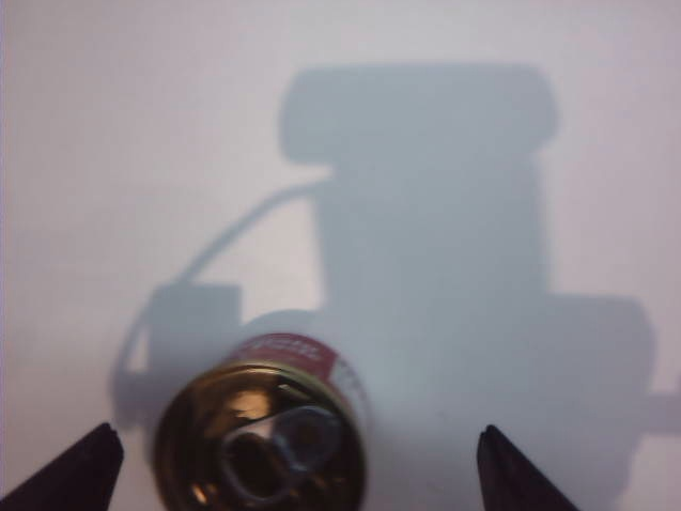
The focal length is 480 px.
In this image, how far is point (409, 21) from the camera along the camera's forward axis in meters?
0.149

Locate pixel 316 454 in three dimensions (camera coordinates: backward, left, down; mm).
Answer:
(-124, 6, 50)

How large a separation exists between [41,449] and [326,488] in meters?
0.110

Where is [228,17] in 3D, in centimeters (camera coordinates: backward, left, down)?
(-15.4, 3.5, -7.5)

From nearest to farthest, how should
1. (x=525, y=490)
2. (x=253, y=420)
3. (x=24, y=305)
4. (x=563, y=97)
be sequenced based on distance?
(x=525, y=490), (x=253, y=420), (x=563, y=97), (x=24, y=305)

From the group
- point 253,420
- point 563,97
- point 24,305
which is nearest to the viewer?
point 253,420

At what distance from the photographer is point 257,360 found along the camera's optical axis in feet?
0.409

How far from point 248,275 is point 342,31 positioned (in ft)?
0.270

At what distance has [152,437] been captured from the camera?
6.52 inches

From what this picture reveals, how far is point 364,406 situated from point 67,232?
0.372 feet

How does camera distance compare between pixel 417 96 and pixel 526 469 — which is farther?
pixel 417 96

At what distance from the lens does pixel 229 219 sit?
0.158 meters

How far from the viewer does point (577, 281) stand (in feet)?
0.489

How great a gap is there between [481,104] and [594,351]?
8.4cm

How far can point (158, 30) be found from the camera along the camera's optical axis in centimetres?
15.7

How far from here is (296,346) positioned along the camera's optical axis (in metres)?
0.140

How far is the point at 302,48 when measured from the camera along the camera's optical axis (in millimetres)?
153

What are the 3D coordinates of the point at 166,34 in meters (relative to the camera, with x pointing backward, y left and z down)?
(-0.156, 0.056, -0.070)

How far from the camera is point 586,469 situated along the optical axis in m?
0.152

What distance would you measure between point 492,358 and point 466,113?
0.077 meters

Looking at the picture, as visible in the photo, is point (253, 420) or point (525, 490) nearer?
point (525, 490)

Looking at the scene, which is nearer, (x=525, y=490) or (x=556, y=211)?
(x=525, y=490)
